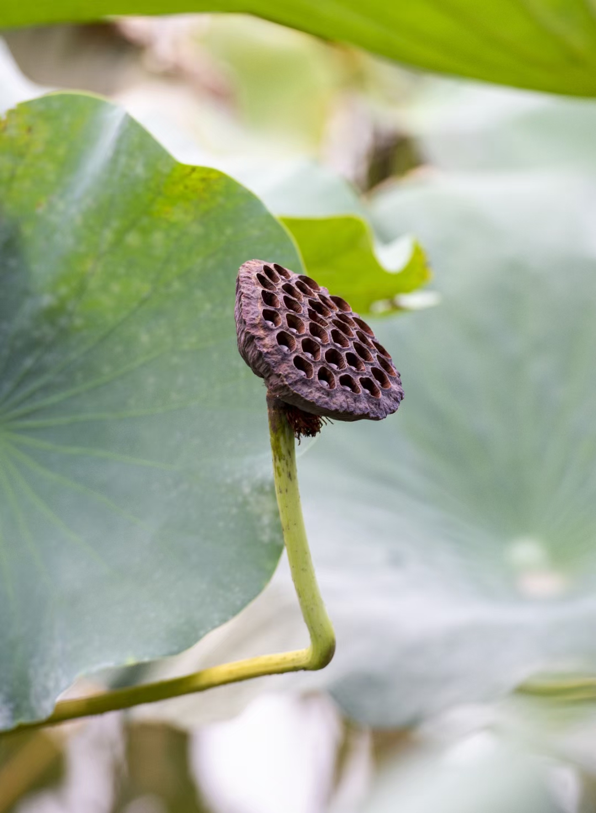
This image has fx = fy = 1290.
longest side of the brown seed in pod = 9.5 centimetres
